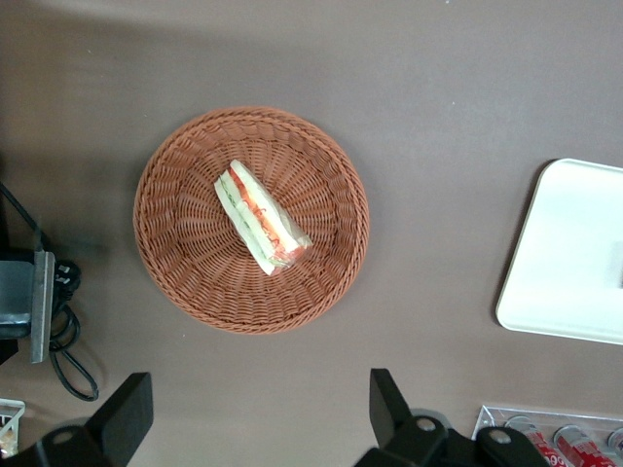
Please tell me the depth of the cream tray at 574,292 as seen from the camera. Estimated at 0.586 meters.
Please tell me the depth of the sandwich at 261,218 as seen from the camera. Estimated at 0.429 meters.
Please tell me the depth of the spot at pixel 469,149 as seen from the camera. Estimated at 0.520 meters.
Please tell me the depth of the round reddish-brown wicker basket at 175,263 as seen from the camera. Estimated at 0.510 meters.
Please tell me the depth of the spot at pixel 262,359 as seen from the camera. Estimated at 0.590 meters.
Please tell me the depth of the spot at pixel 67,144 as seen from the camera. Estimated at 0.491 meters.
